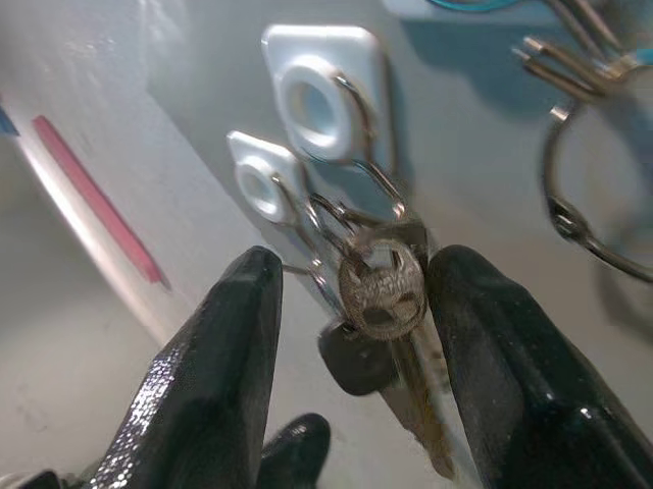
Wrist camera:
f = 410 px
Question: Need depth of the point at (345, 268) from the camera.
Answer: 10.4 cm

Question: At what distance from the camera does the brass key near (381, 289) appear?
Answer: 10.0 cm

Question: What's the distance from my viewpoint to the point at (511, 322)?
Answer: 6.7 cm

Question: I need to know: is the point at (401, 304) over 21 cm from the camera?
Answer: no

